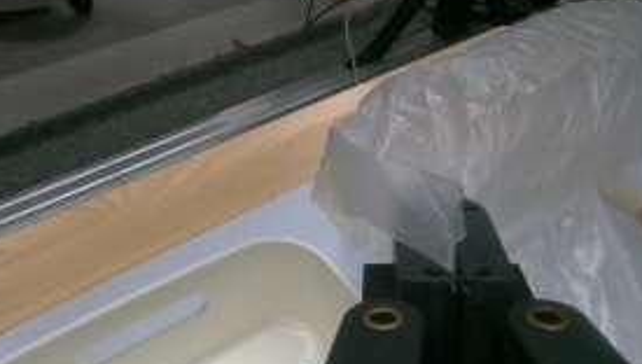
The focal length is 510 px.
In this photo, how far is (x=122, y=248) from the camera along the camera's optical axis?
0.410m

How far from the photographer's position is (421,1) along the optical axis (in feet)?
4.626

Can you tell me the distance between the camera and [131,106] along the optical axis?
4.504 ft

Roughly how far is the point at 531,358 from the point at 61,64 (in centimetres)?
161.6

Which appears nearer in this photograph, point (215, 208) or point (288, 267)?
point (288, 267)

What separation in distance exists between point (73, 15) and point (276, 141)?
138.8 cm

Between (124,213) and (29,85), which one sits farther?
(29,85)

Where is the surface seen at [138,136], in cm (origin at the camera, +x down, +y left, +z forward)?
(-10.9, 43.9, 130.9)

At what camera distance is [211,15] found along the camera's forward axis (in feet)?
5.338

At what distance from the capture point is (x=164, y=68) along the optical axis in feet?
4.800

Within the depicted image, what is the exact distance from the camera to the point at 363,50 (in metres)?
1.533

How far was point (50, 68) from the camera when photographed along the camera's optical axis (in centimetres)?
146.0

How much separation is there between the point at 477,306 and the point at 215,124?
1.296m

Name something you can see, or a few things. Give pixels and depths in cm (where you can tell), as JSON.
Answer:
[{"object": "wooden strip", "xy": [124, 243], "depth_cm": 41.2}, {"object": "pinched film", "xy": [437, 218]}]

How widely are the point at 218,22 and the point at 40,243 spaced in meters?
1.306

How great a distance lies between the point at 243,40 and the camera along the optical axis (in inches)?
60.94

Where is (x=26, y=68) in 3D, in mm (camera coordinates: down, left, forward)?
(-297, 771, 1459)
